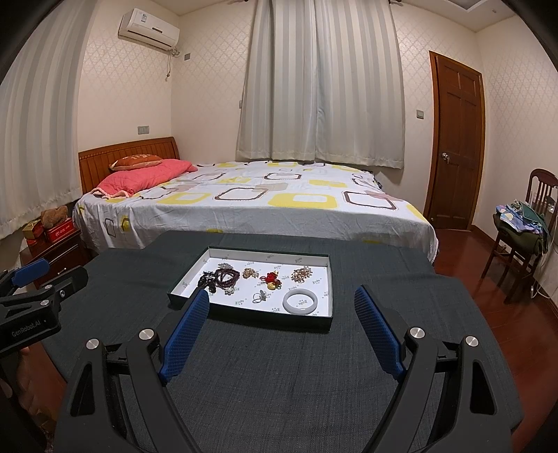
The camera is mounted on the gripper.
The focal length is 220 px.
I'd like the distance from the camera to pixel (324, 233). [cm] 72 cm or so.
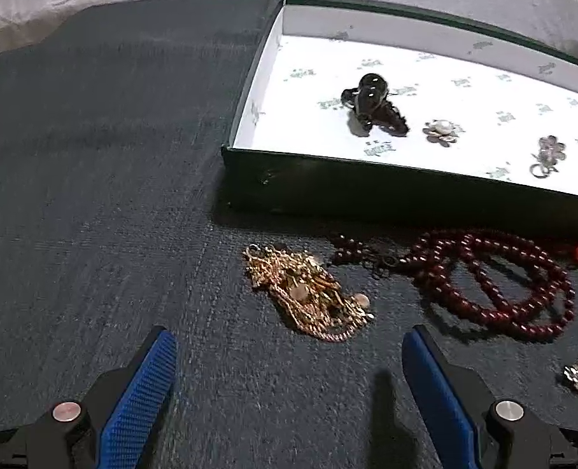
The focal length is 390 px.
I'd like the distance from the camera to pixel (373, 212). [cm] 16 cm or so.
